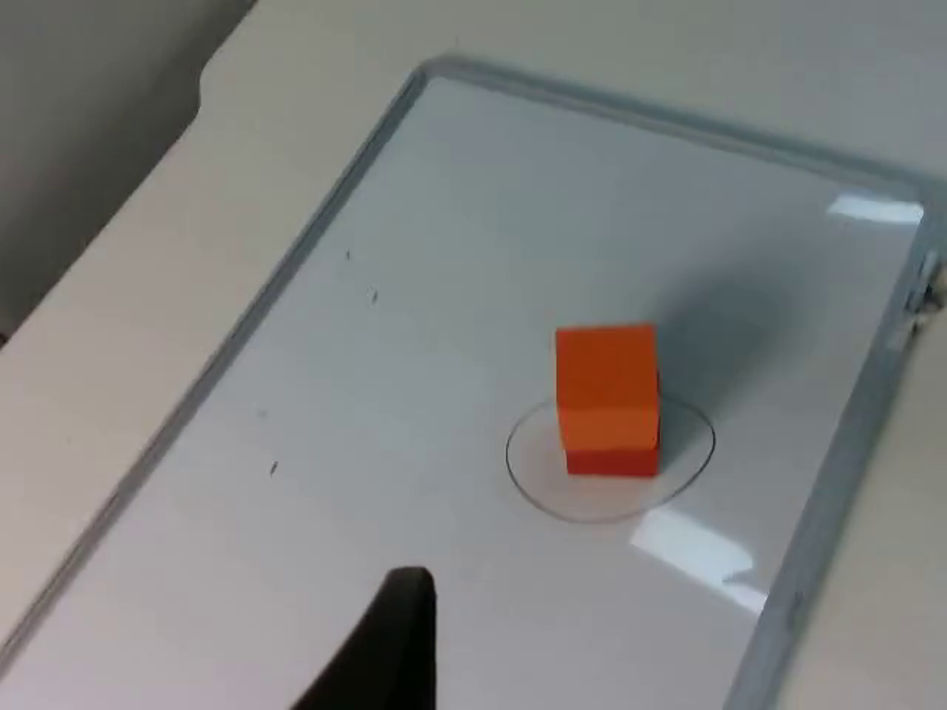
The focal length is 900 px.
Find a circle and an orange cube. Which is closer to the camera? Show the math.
Circle: pixel (573, 499), depth ≈ 51.5 cm
Orange cube: pixel (607, 366), depth ≈ 44.3 cm
Compare the depths: 44.3 < 51.5
Closer to the camera: orange cube
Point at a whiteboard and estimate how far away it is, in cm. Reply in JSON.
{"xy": [363, 437], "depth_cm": 55.9}
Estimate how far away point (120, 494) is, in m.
0.568
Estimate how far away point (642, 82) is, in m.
0.670
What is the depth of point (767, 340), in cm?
54.6
